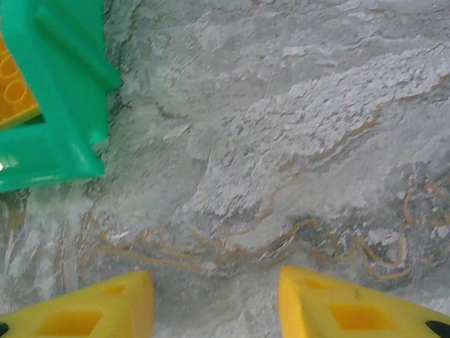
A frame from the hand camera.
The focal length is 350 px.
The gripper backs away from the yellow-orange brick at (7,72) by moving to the right.
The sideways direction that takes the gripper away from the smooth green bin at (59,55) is right.
